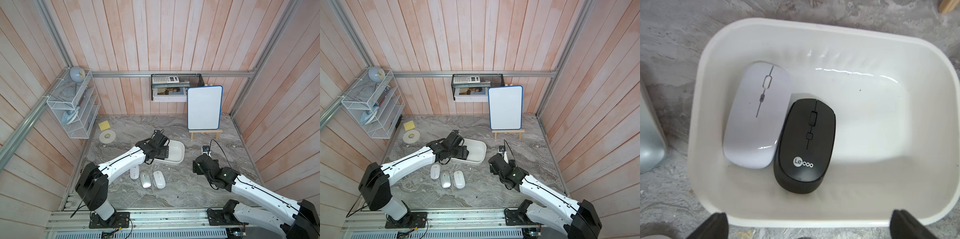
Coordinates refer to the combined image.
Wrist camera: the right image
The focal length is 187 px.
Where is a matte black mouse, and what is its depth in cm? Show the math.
Pixel: (805, 146)
Edges: (778, 138), (832, 153)
Size in the image = √((832 - 778)² + (153 - 138)²) = 56 px
Actual size ≈ 5.7 cm
Distance from the camera = focal length · actual size / size in the image = 187 · 5.7 / 56 = 19.0 cm
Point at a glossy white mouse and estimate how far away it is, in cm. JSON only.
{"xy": [756, 115], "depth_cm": 19.0}
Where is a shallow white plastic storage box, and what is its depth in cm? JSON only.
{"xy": [931, 144], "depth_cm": 20.5}
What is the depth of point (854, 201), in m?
0.203
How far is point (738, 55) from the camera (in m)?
0.185
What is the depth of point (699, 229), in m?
0.078
